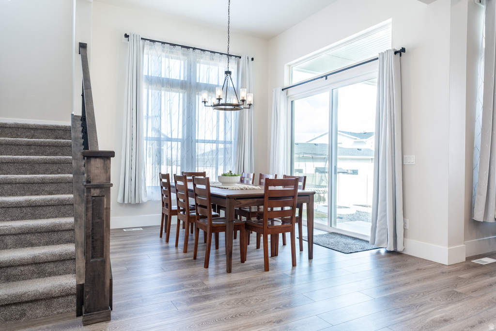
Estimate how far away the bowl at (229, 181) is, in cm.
475.8
